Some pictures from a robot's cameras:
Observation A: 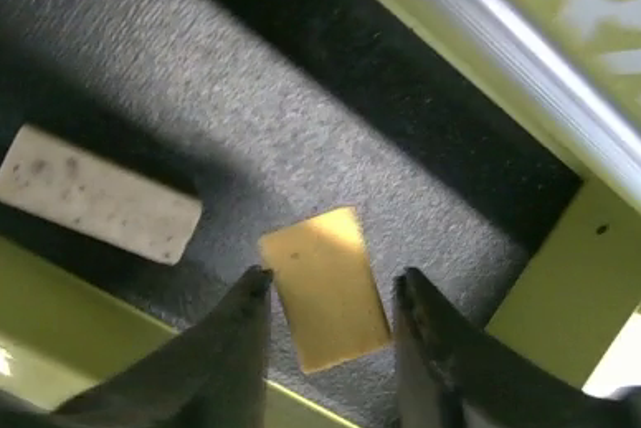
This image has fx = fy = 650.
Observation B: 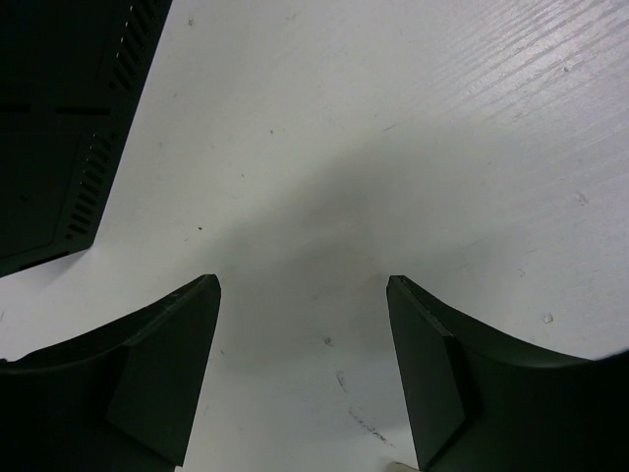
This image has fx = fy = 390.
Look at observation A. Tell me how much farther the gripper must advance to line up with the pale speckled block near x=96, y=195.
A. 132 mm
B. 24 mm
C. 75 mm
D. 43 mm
D
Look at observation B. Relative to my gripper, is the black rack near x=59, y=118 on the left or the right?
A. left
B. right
A
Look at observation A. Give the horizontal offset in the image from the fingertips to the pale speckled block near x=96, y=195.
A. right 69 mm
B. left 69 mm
B
